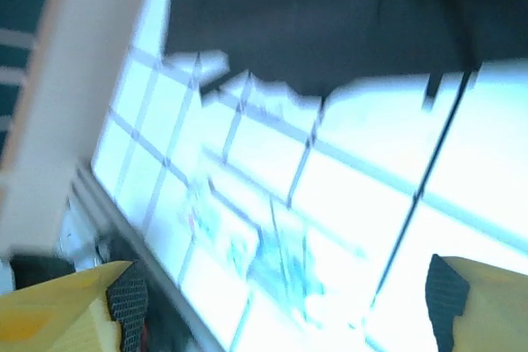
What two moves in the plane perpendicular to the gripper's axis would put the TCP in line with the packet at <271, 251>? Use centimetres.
0.6 to the left, then 16.6 down
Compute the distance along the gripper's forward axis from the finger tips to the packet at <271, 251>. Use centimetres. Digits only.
18.7
